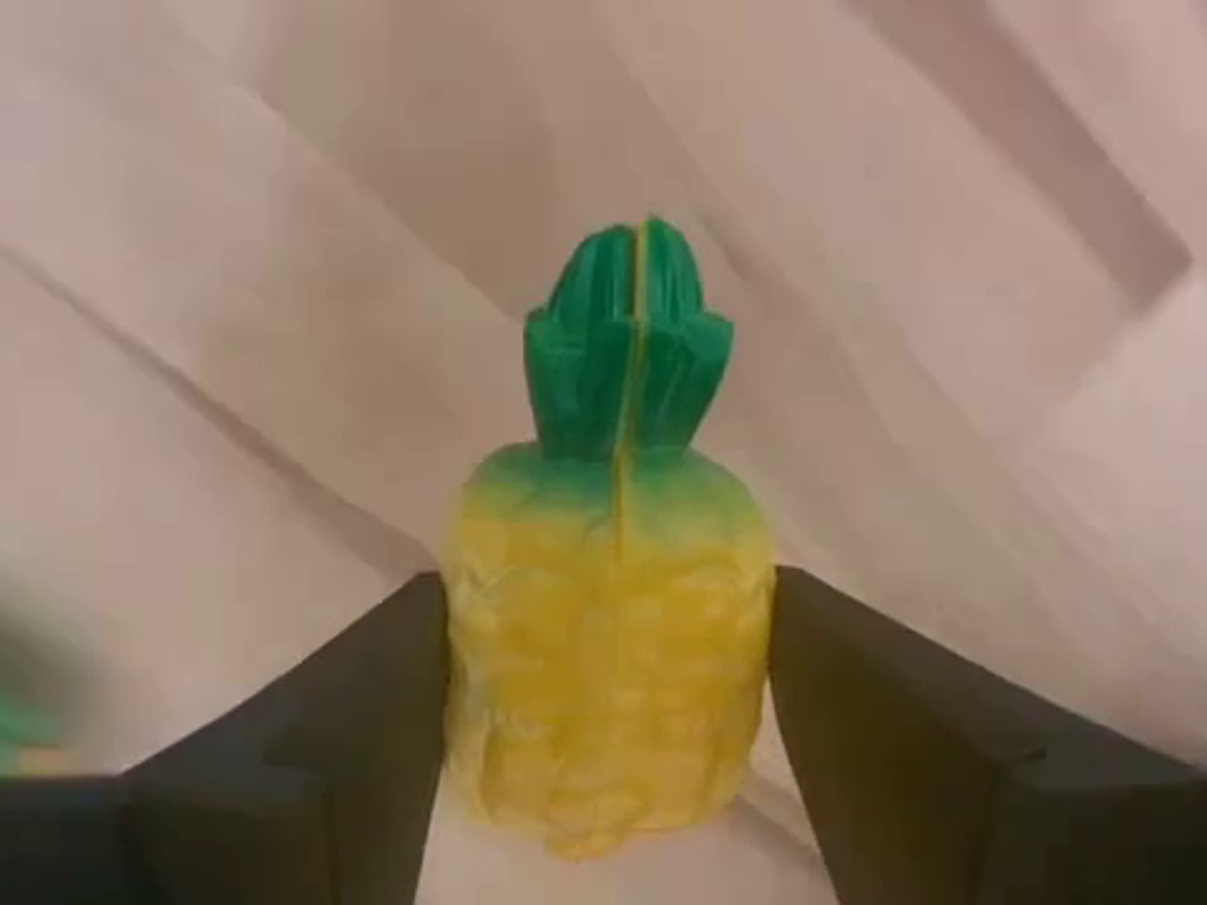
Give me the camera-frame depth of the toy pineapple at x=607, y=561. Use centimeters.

approx. 9.3 cm

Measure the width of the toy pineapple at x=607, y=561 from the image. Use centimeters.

approx. 3.9 cm

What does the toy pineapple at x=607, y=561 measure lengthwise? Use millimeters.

approx. 74 mm

